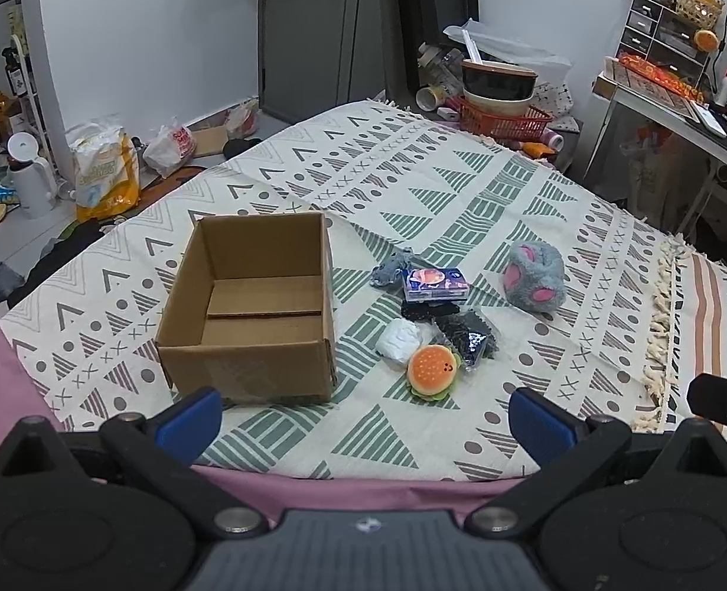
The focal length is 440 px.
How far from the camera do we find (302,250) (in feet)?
1.688

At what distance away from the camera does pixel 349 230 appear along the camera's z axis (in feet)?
1.934

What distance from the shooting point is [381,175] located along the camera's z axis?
705 mm

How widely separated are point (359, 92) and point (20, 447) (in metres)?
1.610

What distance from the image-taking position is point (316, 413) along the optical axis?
0.404 meters

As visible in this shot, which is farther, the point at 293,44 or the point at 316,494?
the point at 293,44

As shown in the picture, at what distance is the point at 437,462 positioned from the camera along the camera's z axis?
375mm

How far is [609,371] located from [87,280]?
67.0cm

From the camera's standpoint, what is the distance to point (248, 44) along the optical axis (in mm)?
1557

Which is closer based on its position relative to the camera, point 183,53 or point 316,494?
point 316,494

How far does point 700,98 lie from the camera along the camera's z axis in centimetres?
65.8

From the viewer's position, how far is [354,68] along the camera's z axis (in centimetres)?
143.0

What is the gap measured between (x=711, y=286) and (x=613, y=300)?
23.8 cm

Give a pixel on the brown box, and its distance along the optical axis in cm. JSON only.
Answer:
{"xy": [247, 306], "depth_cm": 50.3}

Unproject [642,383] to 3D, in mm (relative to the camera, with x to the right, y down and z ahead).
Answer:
(327, 105, 435)

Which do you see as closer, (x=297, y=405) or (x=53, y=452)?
(x=53, y=452)

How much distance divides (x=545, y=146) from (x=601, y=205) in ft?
0.801

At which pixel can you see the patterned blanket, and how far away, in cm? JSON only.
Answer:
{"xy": [490, 200], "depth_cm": 67.5}

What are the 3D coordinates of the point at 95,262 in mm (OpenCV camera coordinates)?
(-372, -45, 531)
